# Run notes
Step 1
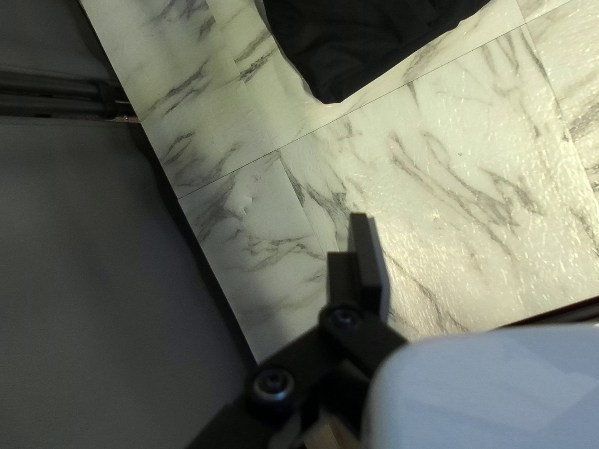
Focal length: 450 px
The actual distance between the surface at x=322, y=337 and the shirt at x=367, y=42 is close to 45 cm.
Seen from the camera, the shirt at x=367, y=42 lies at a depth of 49 cm.
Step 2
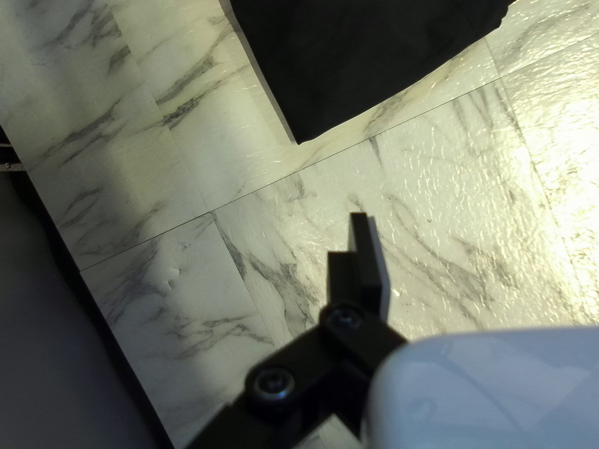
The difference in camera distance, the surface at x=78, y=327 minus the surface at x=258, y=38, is 6 cm.
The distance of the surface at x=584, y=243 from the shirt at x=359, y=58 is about 28 cm.
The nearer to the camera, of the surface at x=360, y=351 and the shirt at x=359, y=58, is the surface at x=360, y=351.
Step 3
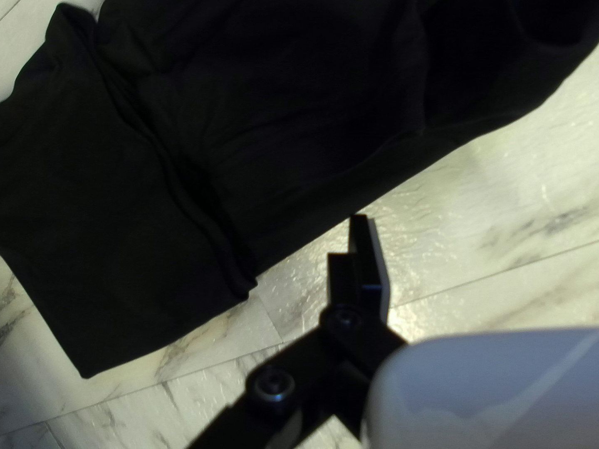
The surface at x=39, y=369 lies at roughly 45 cm from the camera.
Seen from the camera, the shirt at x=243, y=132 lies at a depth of 27 cm.
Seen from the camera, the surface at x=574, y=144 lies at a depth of 24 cm.
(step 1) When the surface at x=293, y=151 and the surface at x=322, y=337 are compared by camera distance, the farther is the surface at x=293, y=151.
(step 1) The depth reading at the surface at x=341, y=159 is 55 cm.
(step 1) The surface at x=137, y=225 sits 56 cm from the camera.
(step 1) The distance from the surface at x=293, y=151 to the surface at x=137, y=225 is 21 cm.
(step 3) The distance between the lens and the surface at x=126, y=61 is 30 cm.
